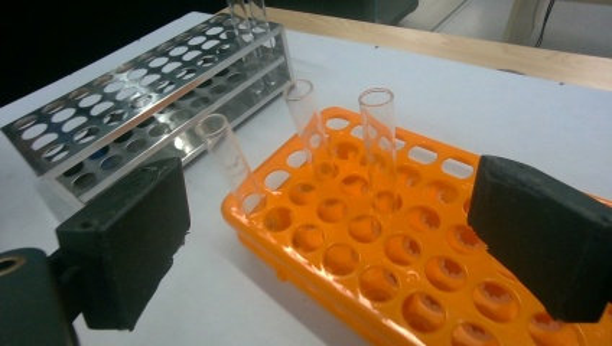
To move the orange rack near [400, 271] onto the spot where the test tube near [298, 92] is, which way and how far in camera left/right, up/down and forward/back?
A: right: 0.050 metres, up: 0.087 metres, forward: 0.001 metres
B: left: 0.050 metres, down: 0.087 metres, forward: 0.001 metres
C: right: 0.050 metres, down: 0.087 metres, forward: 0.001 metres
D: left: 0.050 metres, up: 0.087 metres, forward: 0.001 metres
D
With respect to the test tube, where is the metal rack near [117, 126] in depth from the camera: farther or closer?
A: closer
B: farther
B
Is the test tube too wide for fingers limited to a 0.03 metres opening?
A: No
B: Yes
A
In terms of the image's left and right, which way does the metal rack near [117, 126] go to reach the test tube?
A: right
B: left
A
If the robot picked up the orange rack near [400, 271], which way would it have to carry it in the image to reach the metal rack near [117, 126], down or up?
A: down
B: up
B
